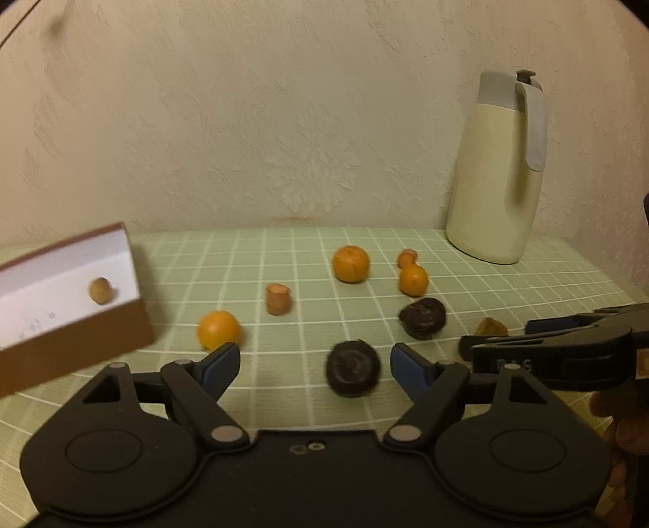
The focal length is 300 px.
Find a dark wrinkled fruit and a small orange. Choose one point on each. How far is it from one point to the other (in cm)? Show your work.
Dark wrinkled fruit: at (352, 368), depth ≈ 19.3 cm
Small orange: at (219, 330), depth ≈ 21.3 cm
Difference in the image plane ≈ 9.8 cm
Depth difference = 21.3 − 19.3 = 2.0 cm
Total distance = √(difference in the image plane² + depth difference²) = √(9.8² + 2.0²) = 10.0 cm
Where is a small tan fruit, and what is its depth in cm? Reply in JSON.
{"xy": [100, 289], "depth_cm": 25.2}
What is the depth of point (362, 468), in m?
0.051
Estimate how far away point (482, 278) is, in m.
0.347
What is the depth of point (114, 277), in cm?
30.6
